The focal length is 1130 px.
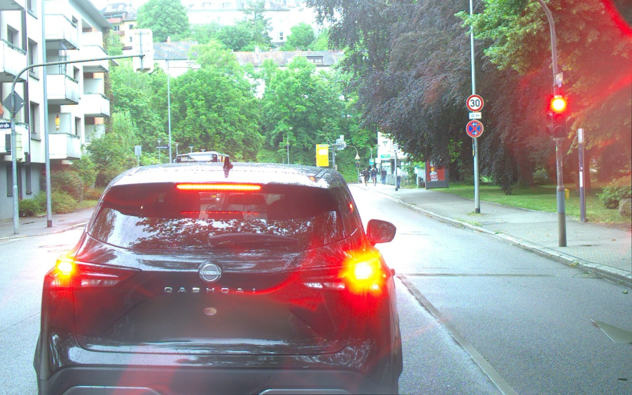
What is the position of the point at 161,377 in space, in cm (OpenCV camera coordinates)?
(-70, 83, 514)

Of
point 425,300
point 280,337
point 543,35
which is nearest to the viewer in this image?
point 280,337

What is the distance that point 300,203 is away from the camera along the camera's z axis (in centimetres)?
526

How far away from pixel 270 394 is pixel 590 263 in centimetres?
1548

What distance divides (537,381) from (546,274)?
9.79m

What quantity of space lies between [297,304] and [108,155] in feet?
196

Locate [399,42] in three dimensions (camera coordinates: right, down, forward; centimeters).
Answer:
(457, -803, 6046)

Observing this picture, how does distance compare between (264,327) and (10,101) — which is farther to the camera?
(10,101)

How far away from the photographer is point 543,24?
3161cm

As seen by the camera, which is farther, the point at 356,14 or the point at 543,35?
the point at 356,14

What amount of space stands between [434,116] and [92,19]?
21047 millimetres

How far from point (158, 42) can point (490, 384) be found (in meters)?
28.3

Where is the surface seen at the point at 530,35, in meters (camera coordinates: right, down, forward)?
(6.05, -4.40, 31.60)

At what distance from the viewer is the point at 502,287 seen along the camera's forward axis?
16073 mm

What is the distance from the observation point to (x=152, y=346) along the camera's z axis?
5059 mm

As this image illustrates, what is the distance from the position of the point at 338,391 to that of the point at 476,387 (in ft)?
11.5

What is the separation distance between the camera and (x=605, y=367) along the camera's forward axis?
9.28 metres

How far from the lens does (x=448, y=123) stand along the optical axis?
188 ft

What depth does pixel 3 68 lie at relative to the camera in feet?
129

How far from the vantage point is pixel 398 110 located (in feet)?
217

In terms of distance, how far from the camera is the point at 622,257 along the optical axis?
20.2 metres

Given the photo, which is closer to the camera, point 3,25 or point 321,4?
point 3,25

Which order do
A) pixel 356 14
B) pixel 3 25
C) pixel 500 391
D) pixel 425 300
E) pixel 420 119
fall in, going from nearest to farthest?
pixel 500 391 → pixel 425 300 → pixel 3 25 → pixel 420 119 → pixel 356 14
